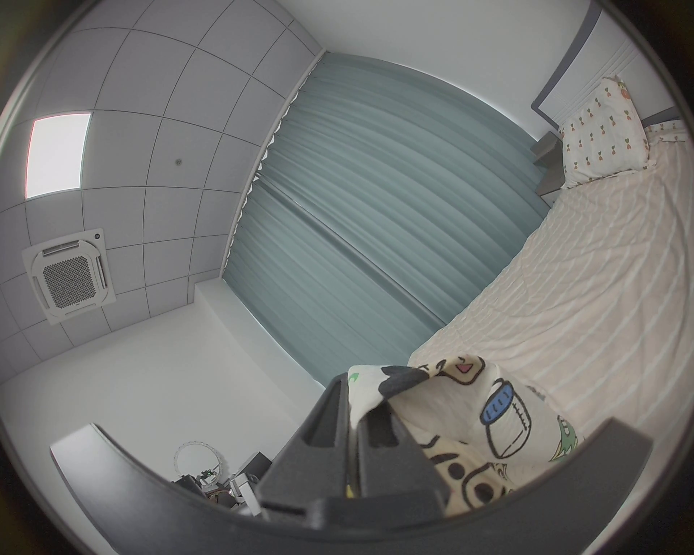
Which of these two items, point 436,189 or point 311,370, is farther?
point 311,370

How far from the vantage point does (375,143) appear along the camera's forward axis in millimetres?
1352

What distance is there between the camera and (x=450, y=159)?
1.162 metres

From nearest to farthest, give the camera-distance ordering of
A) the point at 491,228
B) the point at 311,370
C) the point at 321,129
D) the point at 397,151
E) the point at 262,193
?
the point at 491,228
the point at 397,151
the point at 321,129
the point at 262,193
the point at 311,370

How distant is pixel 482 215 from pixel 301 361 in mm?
2458

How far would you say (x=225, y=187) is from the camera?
5.737ft

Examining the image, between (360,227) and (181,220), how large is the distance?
1890 millimetres

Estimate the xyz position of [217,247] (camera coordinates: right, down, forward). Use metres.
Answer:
(-1.757, -0.413, 2.235)

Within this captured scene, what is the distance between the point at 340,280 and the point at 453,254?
3.297 feet

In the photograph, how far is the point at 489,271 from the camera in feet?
4.013

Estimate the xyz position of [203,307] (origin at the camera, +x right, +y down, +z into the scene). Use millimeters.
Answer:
(-2036, 430, 2248)

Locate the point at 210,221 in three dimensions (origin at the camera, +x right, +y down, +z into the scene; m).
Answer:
(-1.621, -0.669, 1.874)

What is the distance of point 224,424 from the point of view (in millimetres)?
1487

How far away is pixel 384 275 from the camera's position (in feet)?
5.179

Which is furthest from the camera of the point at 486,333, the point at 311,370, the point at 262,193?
the point at 311,370

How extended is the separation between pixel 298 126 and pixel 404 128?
3.585 feet

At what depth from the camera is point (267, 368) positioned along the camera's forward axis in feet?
6.584

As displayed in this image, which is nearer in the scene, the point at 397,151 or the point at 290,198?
the point at 397,151

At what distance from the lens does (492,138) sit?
38.81 inches

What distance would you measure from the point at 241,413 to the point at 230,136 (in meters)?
2.972

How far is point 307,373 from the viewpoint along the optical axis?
2240mm

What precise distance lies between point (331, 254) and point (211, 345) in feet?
6.741

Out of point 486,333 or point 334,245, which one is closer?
point 486,333
